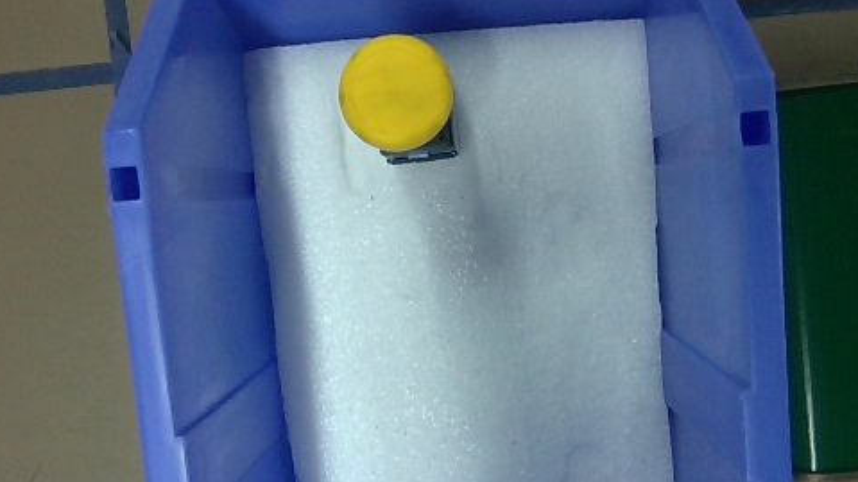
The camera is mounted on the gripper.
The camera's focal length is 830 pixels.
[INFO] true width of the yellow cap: 3.7 cm
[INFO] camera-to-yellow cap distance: 27.3 cm
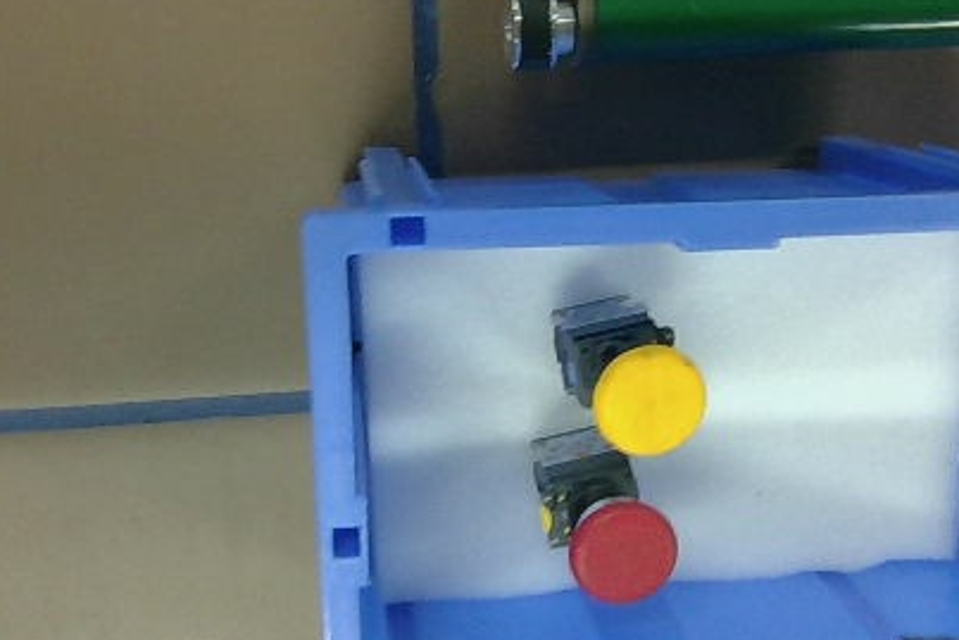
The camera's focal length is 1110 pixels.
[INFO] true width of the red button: 4.1 cm
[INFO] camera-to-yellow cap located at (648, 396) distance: 38.2 cm
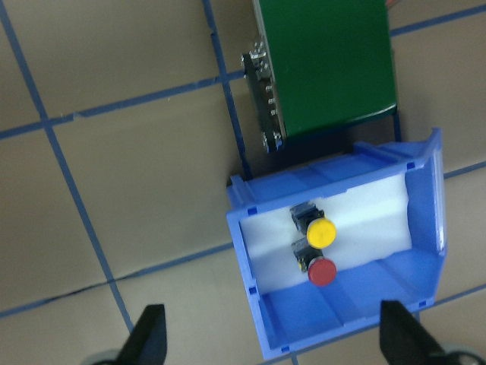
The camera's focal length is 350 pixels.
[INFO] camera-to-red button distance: 49.2 cm
